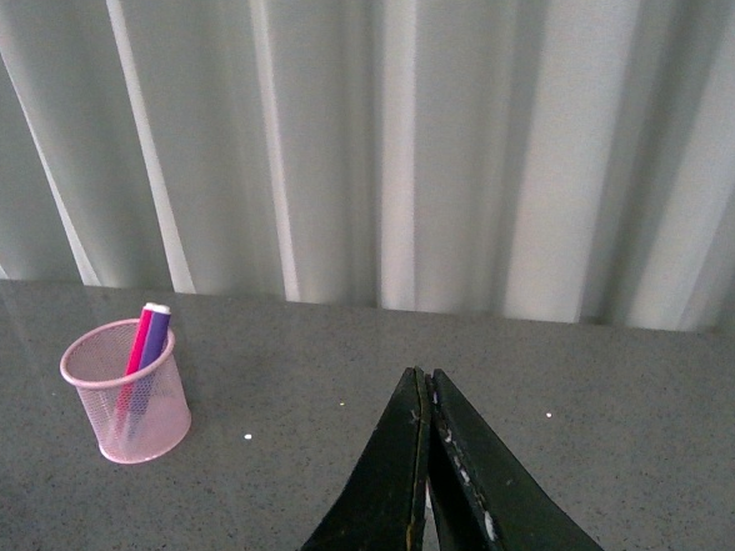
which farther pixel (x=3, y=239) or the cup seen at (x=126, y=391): pixel (x=3, y=239)
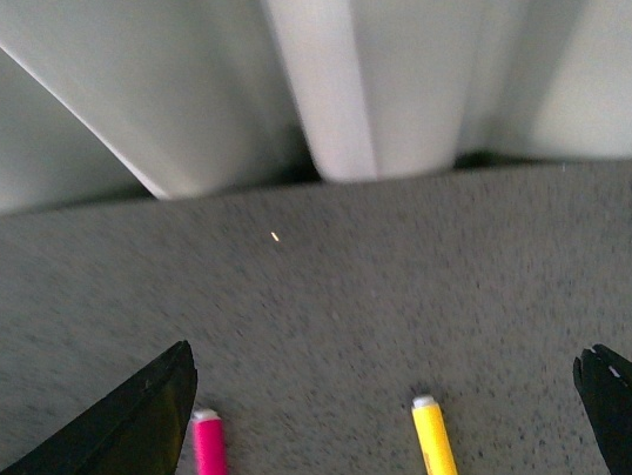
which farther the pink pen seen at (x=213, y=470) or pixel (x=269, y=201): pixel (x=269, y=201)
